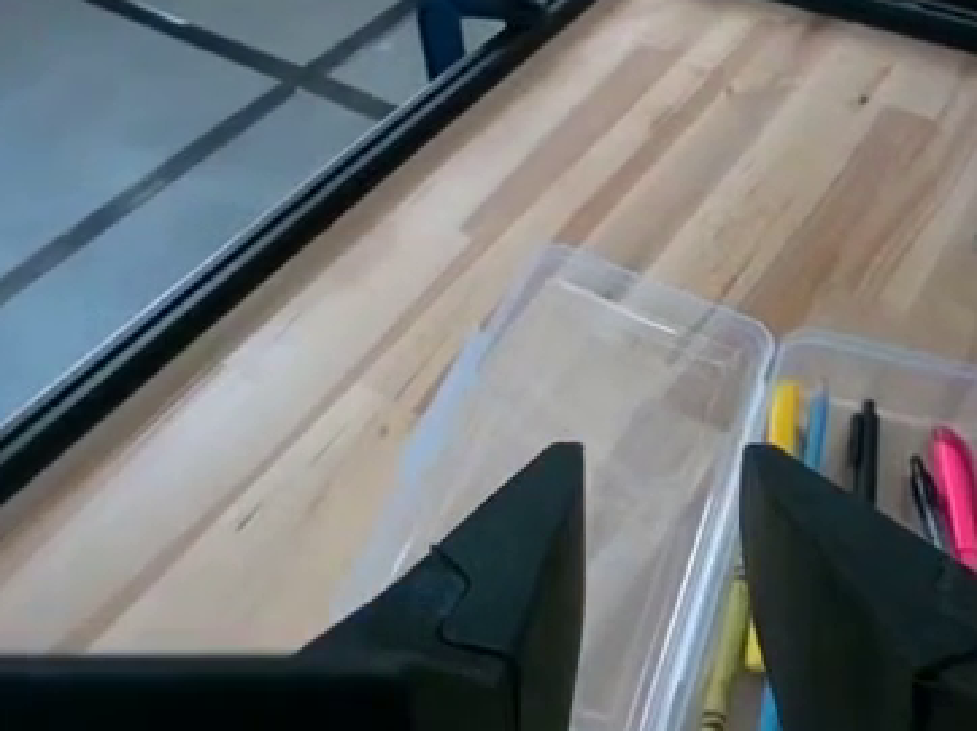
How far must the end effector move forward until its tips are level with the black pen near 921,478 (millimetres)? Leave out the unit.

263

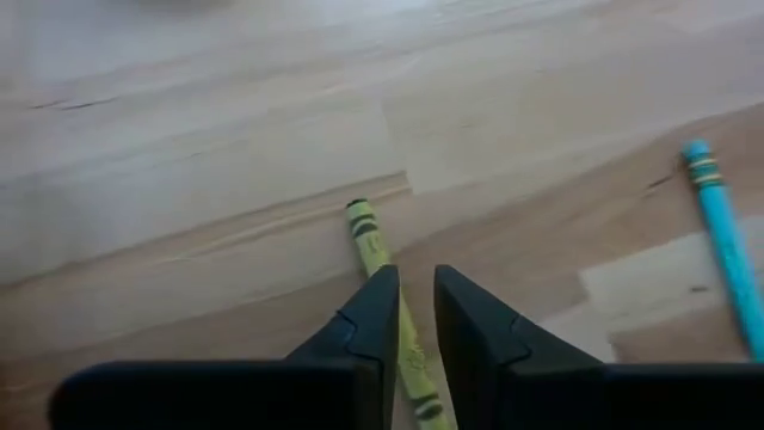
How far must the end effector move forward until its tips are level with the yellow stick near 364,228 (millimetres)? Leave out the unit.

45

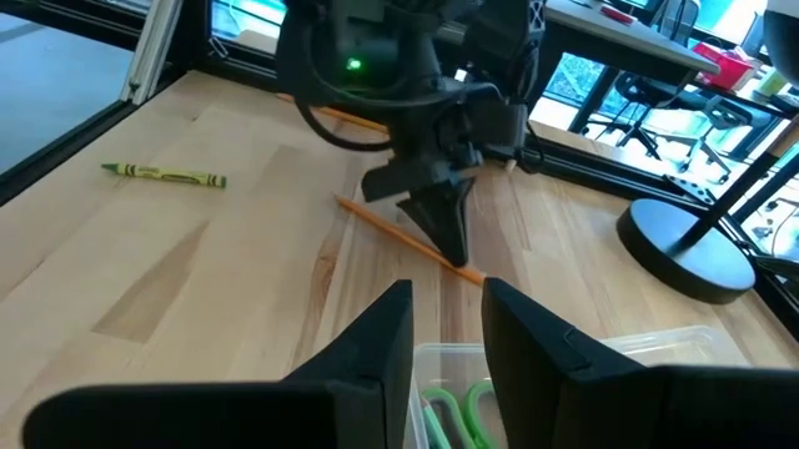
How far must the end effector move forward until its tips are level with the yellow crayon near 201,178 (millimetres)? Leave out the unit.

238

